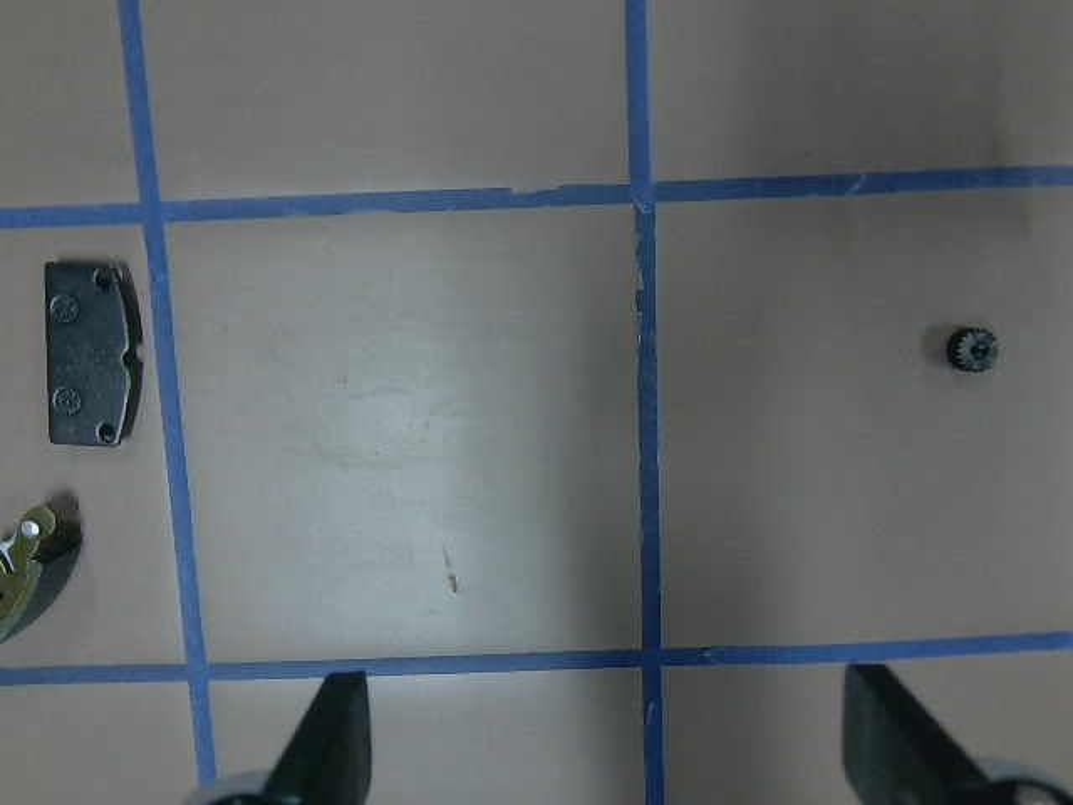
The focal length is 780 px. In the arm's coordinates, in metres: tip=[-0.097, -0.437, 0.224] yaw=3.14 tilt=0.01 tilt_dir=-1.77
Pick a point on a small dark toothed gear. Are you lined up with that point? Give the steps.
Small dark toothed gear: at (974, 344)
Spot straight below the gripper: (568, 468)
Error right in the picture: about 0.200 m
Error up in the picture: about 0.058 m
Picture right, in the arm's axes = (cos(yaw), sin(yaw)) = (cos(3.14), sin(3.14)) = (-1.000, 0.002)
Picture up, in the arm's axes = (-sin(yaw), cos(yaw)) = (-0.002, -1.000)
Move = error right * picture right + error up * picture up = 0.200 * (-1.000, 0.002) + 0.058 * (-0.002, -1.000) = (-0.200, -0.058) m
New position = tip + move = (-0.097, -0.437) + (-0.200, -0.058) = (-0.297, -0.495) m
Distance to move = sqrt((-0.200)^2 + (-0.058)^2) = 0.208 m
Lined up (within 0.02 m)? 0.208 >= 0.02, so no
